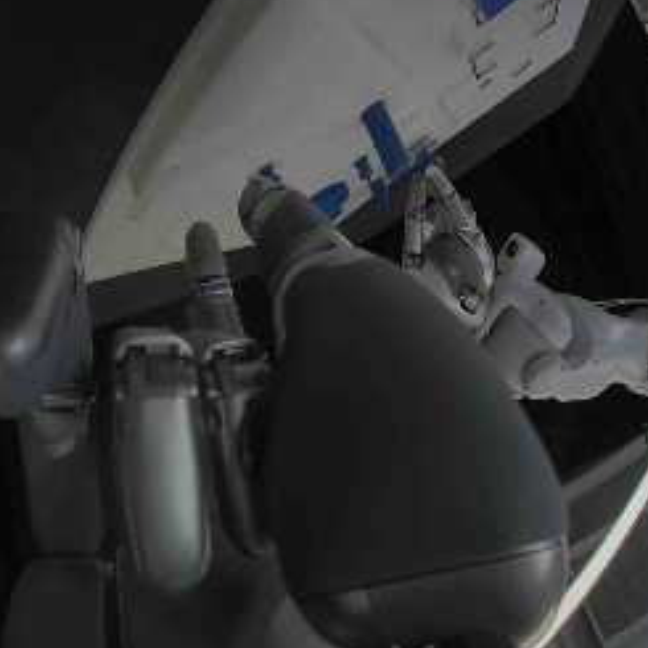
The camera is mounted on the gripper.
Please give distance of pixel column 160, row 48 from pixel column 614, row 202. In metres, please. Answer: Approximately 1.698 m
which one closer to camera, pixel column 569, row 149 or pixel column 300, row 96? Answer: Pixel column 300, row 96
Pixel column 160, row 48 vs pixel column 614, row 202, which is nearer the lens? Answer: Pixel column 160, row 48
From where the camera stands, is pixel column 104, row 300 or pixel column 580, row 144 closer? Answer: Pixel column 104, row 300
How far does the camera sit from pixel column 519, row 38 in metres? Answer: Approximately 0.179 m
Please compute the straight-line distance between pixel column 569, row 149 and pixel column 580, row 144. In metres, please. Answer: Approximately 0.049 m
